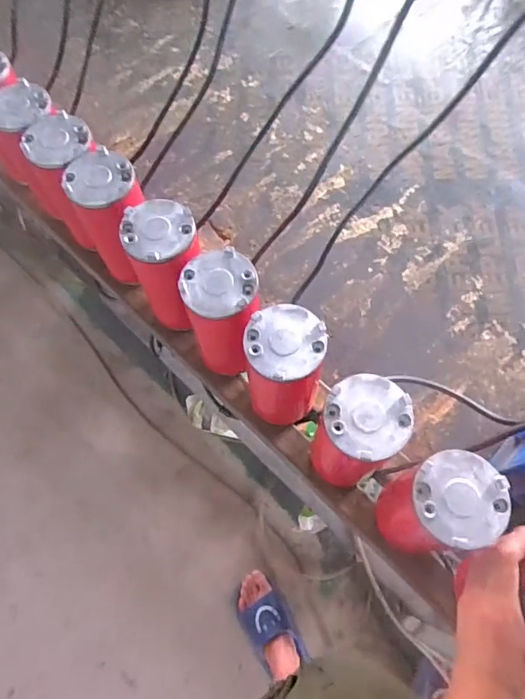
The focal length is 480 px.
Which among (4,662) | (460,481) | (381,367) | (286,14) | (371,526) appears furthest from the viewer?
(4,662)

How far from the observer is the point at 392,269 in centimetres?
66.4

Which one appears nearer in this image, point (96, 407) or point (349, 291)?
point (349, 291)

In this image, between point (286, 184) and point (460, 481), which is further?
point (286, 184)

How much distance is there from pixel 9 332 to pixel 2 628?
32.77 inches

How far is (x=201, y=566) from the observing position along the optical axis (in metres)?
1.30

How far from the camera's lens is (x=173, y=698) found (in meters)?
1.19

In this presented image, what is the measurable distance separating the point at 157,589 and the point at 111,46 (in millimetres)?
1249

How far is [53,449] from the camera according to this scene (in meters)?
1.30

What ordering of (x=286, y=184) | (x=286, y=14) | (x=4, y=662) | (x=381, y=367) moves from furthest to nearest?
(x=4, y=662)
(x=286, y=14)
(x=286, y=184)
(x=381, y=367)

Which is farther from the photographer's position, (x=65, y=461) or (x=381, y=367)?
(x=65, y=461)

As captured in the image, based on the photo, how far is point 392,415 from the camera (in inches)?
16.31

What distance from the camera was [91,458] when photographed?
1.34m

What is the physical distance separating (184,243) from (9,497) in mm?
1105

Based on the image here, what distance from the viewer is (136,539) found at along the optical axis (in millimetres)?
1303

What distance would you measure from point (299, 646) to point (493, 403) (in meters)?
0.90

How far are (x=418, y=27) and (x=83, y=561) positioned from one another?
1419 mm

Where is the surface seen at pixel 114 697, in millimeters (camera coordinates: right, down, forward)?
(-360, 848, 1178)

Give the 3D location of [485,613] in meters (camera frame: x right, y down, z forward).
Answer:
(0.170, 0.201, 0.367)

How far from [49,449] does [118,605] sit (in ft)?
1.46

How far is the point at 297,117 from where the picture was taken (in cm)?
77.7

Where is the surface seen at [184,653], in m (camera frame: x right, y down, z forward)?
(-0.197, 0.775, 1.231)

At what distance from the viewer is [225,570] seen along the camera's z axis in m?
1.30
